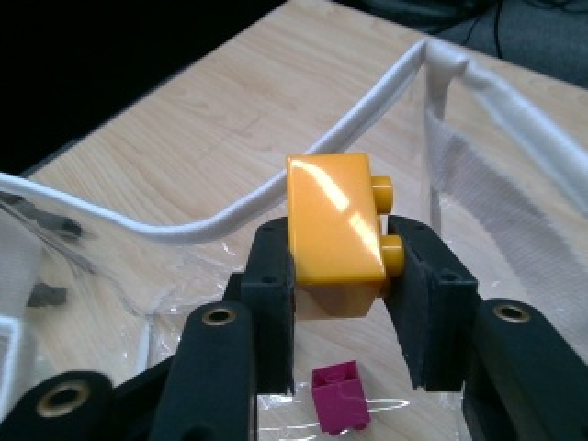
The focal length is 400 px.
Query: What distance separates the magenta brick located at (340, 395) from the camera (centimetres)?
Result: about 24.4 centimetres
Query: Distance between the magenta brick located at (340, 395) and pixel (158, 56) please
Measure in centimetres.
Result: about 111.5 centimetres
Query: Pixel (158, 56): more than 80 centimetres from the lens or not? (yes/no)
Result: yes
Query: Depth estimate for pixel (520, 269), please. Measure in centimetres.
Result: about 15.3 centimetres
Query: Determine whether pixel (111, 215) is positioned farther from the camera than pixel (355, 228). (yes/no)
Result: yes
